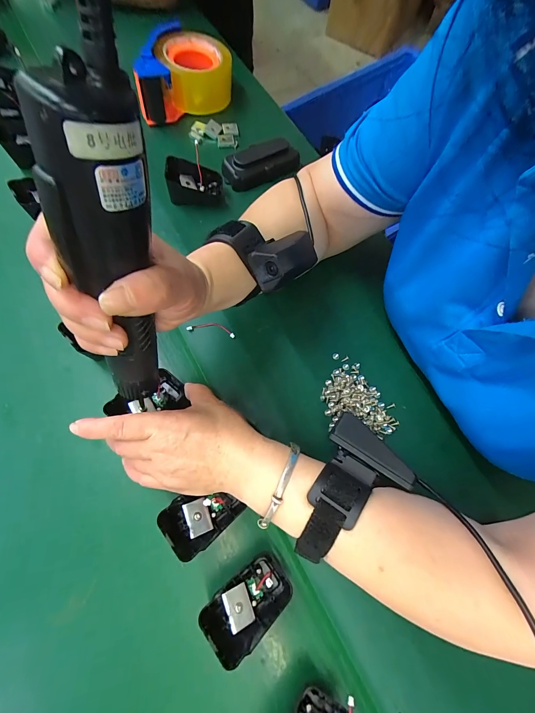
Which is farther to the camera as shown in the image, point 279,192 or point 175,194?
point 175,194

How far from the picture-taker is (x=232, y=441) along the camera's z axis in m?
0.230

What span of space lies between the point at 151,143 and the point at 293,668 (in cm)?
61.2

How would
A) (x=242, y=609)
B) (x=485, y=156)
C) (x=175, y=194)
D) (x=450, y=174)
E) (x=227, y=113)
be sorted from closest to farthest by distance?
(x=485, y=156)
(x=450, y=174)
(x=242, y=609)
(x=175, y=194)
(x=227, y=113)

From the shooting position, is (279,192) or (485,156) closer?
(485,156)

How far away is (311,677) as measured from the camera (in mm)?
248

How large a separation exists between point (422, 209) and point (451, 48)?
9.1cm

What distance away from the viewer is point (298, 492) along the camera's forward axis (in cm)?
21.1

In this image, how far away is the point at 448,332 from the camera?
0.252m

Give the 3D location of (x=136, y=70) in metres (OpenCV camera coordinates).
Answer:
(-0.161, -0.351, 0.368)

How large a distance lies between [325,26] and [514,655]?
8.086 ft

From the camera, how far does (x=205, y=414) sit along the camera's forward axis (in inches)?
9.51

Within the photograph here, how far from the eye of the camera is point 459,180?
20.6 cm

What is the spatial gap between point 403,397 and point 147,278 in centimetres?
28.2

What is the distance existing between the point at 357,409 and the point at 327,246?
17.6 cm

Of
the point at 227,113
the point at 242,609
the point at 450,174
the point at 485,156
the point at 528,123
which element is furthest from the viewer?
the point at 227,113

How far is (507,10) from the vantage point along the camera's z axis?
157mm

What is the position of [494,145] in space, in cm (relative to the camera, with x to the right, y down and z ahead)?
(13.8, -12.9, 18.2)

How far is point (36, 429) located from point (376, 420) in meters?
0.336

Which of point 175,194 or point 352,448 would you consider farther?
point 175,194

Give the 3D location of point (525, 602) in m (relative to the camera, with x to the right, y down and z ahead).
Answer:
(0.143, 0.136, 0.165)

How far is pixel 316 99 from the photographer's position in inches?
30.16

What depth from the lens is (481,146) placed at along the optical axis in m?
0.189
